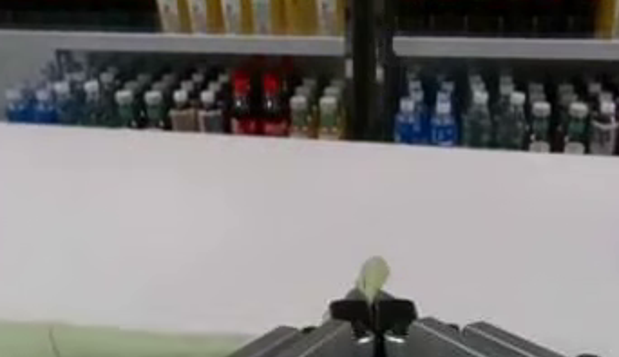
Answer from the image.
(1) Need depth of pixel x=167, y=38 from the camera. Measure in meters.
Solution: 1.378 m
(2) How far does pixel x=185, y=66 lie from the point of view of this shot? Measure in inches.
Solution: 66.0 in
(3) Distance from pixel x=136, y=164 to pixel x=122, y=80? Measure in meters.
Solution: 1.074 m
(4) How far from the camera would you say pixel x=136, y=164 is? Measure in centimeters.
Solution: 62.4 cm
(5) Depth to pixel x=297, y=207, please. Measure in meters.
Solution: 0.532 m
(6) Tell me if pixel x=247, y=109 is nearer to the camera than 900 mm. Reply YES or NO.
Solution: NO
